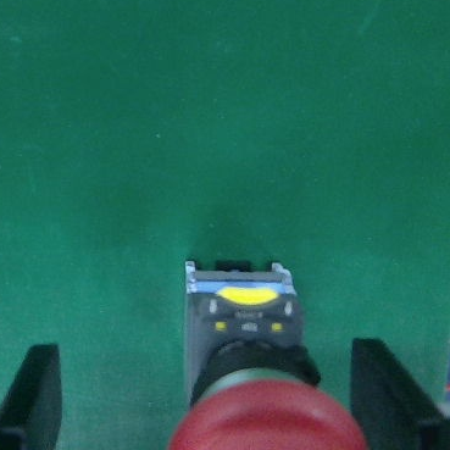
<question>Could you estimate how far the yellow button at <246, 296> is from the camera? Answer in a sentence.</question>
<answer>Seen from the camera, the yellow button at <246, 296> lies at a depth of 15.8 centimeters.</answer>
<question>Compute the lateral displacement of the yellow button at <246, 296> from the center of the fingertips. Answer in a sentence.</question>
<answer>To be in line with the yellow button at <246, 296>, the fingertips should slide 1.2 centimeters to the right.</answer>
